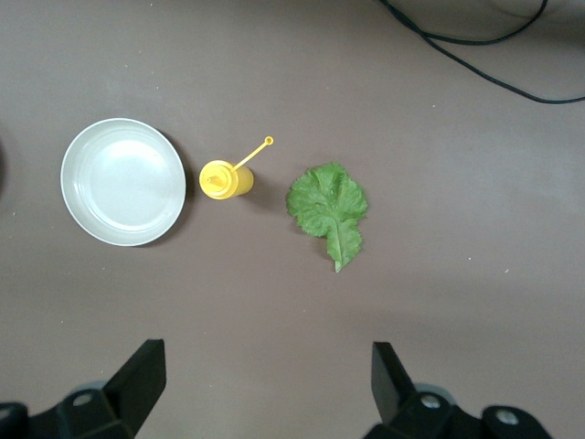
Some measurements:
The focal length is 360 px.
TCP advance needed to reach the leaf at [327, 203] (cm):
39.0
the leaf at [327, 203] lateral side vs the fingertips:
right
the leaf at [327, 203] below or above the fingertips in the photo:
above
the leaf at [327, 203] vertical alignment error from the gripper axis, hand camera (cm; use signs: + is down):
-4.2
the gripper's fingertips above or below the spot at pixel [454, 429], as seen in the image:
above
